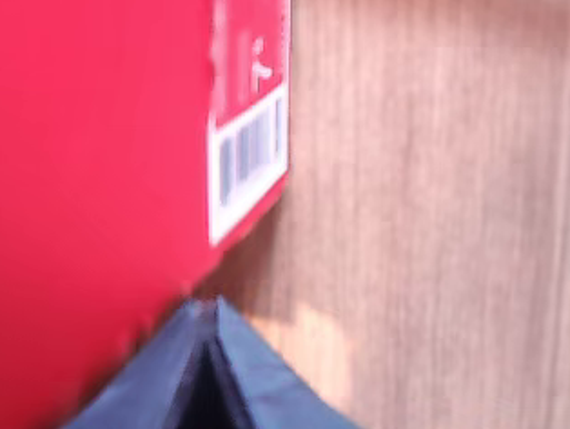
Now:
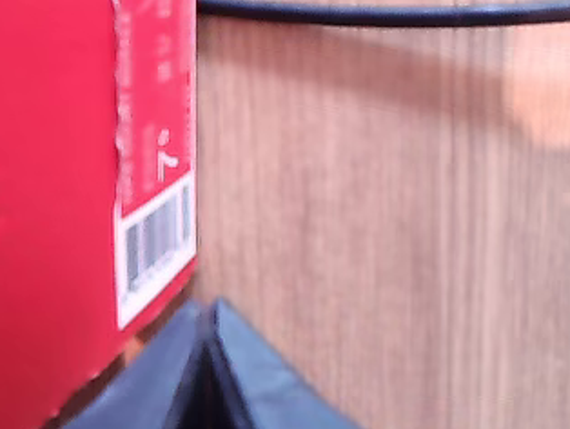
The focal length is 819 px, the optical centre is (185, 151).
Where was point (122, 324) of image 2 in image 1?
[214, 240]
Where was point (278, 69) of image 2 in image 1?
out of view
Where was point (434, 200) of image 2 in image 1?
[554, 130]
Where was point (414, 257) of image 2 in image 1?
[527, 190]
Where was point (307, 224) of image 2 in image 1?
[410, 153]
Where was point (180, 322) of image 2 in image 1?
on the gripper
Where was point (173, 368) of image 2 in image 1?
on the gripper
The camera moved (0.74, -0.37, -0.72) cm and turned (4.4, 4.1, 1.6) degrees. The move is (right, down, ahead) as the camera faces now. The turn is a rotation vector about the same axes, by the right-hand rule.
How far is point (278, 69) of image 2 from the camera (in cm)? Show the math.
Match in image 1: out of view, so can't triangulate
Estimated depth ≈ 17.5 cm
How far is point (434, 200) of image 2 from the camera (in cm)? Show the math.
Match in image 1: (554, 130)
Lens distortion: small
With the camera's turn undone = (554, 130) rotated by (-4.4, -4.1, -1.6) degrees = (486, 183)
Disparity in x = 486 − 434 = 52 px
Pixels from centre = 486 − 185 = 301 px
Depth = (focal length × move right − pixels from centre × move ahead) / disparity = (819 × 0.74 − 301 × (-0.72)) / 52 = (606.06 − (-216.72)) / 52 = 822.78 / 52 = 15.8 cm
